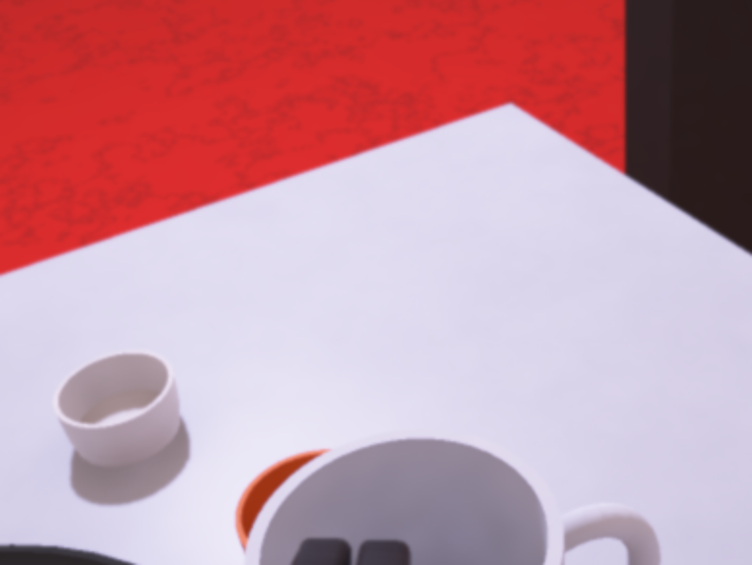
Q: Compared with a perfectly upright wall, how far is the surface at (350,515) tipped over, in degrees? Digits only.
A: 3
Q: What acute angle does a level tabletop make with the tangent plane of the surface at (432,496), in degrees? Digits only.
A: 87
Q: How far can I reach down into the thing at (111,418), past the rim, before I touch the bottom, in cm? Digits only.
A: 2.0
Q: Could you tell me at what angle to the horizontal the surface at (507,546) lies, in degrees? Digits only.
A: 85
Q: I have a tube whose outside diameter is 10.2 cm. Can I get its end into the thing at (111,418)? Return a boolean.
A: False
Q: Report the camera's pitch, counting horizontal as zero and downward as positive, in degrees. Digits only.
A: 34
